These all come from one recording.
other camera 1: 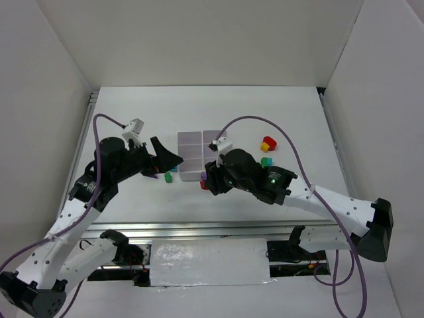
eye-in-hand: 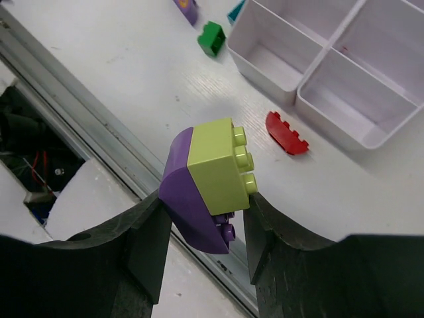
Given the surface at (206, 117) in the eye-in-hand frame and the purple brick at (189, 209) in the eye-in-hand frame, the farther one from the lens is the surface at (206, 117) in the eye-in-hand frame.
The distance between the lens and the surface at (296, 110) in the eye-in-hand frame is 12.7 inches.
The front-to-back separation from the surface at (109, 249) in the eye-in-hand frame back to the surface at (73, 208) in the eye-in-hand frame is 13.1 inches.
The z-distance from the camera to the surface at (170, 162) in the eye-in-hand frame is 4.6 inches.
